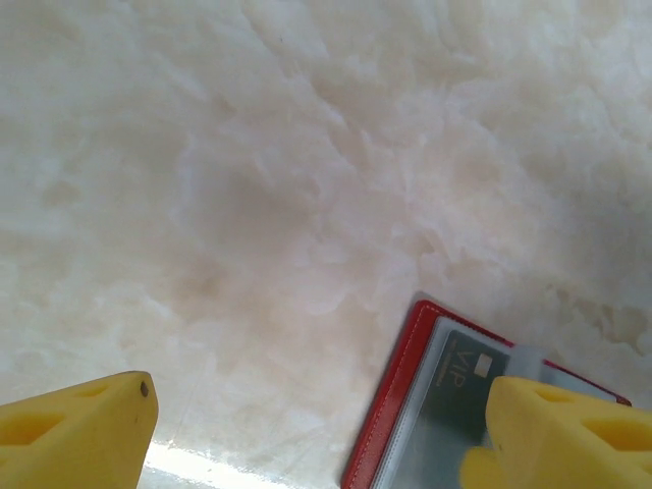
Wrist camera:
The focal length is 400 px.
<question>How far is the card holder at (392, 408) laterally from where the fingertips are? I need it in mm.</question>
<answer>In the left-right direction, the card holder at (392, 408) is displaced from the claw by 35 millimetres right.</answer>
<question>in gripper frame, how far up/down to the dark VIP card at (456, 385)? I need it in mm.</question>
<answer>The TCP, moving up or down in the gripper frame to center on the dark VIP card at (456, 385), needs to go 80 millimetres down.</answer>
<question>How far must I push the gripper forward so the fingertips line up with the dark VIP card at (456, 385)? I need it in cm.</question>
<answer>The gripper's remaining advance to be level with the dark VIP card at (456, 385) is 8.3 centimetres.</answer>
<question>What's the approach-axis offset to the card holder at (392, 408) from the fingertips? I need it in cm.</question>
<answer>The forward distance from the fingertips along the tool axis to the card holder at (392, 408) is 7.5 centimetres.</answer>
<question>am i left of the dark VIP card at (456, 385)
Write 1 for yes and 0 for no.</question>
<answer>1</answer>
